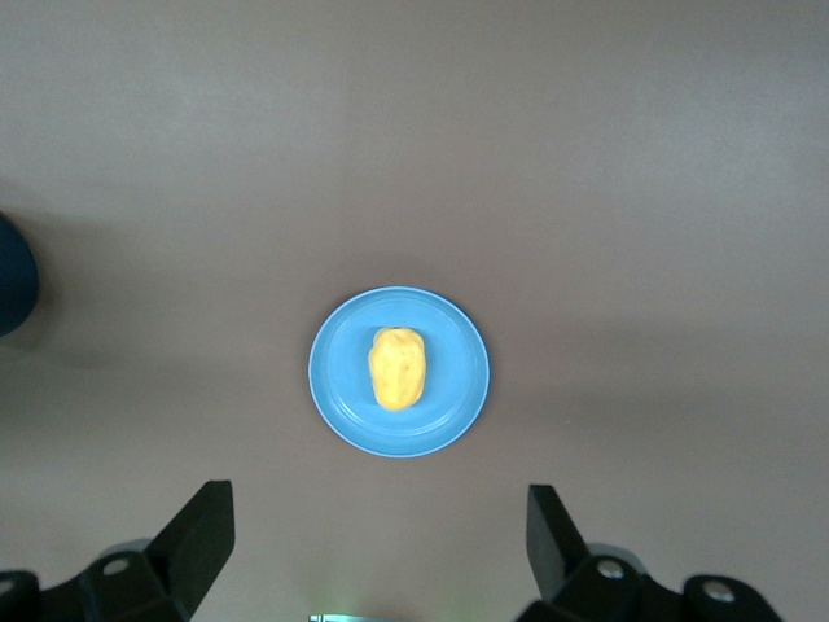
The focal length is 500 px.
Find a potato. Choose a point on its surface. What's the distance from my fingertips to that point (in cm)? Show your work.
Where the fingertips would meet: at (384, 495), depth: about 16.4 cm
Potato: at (398, 368), depth: about 51.4 cm
Ahead = object depth - fingertip depth = 51.4 - 16.4 = 35.0 cm
Right of the fingertips: about -0.9 cm
Down from the fingertips: about -0.3 cm
Total distance = sqrt(ahead^2 + right^2 + down^2) = sqrt(35.0^2 + (-0.9)^2 + (-0.3)^2) = 35.0 cm
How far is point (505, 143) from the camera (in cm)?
51.4
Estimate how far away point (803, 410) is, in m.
0.566
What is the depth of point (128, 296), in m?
0.560
